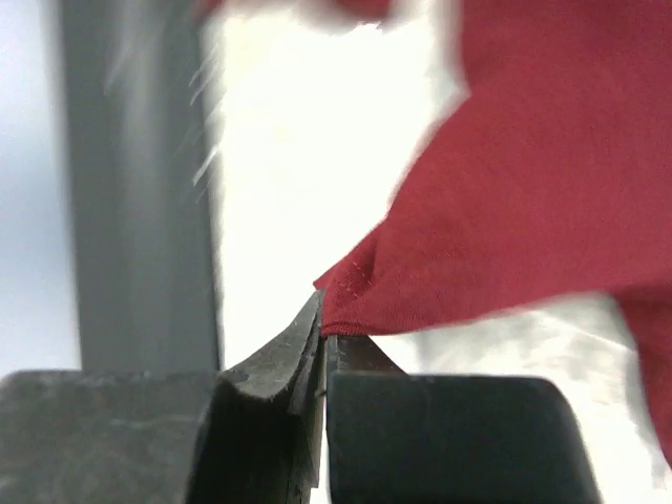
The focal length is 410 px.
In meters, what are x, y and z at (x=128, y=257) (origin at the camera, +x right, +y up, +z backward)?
(-0.152, -0.006, -0.288)

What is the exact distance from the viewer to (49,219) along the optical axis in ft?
0.996

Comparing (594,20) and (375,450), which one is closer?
(375,450)

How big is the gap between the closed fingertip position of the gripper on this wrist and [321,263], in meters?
0.106

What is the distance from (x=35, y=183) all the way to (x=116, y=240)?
8.3 cm

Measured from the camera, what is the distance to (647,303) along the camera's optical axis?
0.201 metres

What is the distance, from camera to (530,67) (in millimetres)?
197

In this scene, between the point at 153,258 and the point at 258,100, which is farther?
the point at 153,258

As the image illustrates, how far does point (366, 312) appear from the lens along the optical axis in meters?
0.125

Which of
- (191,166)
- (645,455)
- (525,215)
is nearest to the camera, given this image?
(525,215)

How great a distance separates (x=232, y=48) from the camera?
10.08 inches

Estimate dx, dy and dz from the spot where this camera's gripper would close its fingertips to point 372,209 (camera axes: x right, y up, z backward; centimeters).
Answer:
(2.1, 4.2, -9.4)

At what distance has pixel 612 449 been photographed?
222 mm

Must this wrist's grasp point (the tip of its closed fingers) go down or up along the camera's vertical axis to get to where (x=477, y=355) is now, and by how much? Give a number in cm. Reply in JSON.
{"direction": "down", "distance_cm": 4.2}

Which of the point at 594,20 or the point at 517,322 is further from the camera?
the point at 517,322

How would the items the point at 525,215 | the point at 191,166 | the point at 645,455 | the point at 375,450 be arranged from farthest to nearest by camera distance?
1. the point at 191,166
2. the point at 645,455
3. the point at 525,215
4. the point at 375,450

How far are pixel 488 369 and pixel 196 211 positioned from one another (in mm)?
206

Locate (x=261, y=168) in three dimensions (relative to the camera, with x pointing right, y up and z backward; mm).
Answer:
(-52, 51, -259)

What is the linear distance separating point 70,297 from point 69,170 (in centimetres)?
9.4

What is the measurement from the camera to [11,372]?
1.086ft

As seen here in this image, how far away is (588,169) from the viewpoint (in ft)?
0.618

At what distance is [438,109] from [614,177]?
9.4 centimetres

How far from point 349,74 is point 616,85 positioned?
0.136m

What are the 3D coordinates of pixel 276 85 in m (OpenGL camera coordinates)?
(-0.041, 0.100, -0.251)

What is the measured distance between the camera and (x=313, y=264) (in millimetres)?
256

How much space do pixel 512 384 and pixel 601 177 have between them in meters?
0.191

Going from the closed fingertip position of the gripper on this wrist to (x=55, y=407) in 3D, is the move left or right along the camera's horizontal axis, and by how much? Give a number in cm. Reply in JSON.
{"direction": "left", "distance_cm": 1.8}
